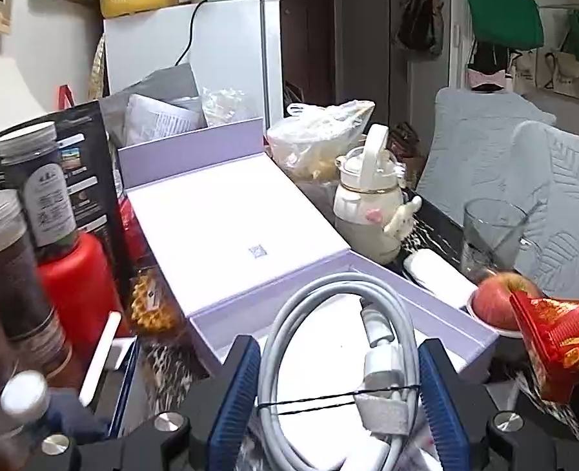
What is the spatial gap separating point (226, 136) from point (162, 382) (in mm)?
349

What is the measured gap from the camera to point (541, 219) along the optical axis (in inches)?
22.47

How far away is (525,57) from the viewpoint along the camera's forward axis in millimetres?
1785

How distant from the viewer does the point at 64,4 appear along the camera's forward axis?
2.509 feet

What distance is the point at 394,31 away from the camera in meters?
2.794

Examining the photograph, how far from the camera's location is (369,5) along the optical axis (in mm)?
3027

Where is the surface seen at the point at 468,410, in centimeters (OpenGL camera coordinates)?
(4.1, -4.1, -7.9)

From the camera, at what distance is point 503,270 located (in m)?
0.446

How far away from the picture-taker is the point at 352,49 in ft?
11.493

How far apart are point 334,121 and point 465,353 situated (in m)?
0.404

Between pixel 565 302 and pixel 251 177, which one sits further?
pixel 251 177

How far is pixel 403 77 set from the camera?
2783mm

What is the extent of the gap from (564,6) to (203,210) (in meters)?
2.562

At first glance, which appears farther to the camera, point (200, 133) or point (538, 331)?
point (200, 133)

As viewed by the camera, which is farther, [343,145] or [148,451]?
[343,145]

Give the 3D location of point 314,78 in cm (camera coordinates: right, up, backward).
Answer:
(23.2, 161.0, -384.3)

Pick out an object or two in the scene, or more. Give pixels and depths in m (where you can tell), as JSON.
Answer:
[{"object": "open lilac box", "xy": [459, 323], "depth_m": 0.371}, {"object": "coiled white charging cable", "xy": [336, 375]}]

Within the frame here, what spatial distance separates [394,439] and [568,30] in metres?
2.717
